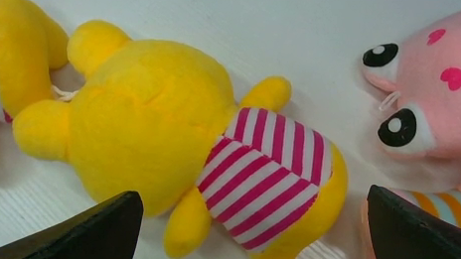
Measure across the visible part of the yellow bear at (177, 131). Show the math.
Real size ≈ 19.9 cm
Edges: (67, 52), (321, 235)
Apparent size = √((321 − 67)² + (235 − 52)²) = 313 px
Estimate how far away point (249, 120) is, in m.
0.236
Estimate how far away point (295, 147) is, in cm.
22.7
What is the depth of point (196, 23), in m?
0.324
